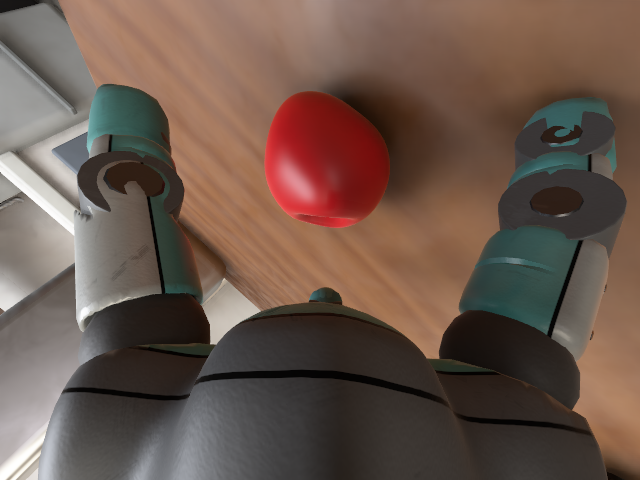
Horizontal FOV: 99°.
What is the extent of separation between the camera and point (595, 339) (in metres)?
0.146

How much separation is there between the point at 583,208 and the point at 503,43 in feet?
0.209

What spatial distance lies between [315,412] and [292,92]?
0.535 feet

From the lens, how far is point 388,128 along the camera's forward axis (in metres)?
0.134

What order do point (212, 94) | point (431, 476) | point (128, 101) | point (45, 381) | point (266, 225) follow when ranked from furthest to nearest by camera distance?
point (45, 381), point (266, 225), point (212, 94), point (128, 101), point (431, 476)

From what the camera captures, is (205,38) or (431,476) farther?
(205,38)

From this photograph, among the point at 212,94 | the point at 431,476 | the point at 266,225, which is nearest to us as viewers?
the point at 431,476

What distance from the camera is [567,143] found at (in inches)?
2.85

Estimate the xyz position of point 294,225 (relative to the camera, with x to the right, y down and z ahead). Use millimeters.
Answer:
(-25, -14, 265)

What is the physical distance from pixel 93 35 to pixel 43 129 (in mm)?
2093

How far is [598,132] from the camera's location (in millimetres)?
70

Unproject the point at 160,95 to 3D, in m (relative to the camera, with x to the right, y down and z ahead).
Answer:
(-0.145, -0.131, 0.246)

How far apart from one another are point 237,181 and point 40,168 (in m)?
2.147

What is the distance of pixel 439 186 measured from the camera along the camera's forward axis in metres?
0.139

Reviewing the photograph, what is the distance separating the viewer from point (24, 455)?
37.4 centimetres

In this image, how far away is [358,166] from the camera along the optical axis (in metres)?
0.109

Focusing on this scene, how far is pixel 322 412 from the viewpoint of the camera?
0.026 metres

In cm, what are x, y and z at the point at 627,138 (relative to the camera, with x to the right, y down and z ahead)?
(9.8, -3.2, 8.6)

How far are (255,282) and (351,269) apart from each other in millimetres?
320

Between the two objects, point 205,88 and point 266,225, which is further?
point 266,225

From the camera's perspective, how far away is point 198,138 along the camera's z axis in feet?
0.852

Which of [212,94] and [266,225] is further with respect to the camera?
[266,225]

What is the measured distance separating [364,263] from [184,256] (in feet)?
0.603
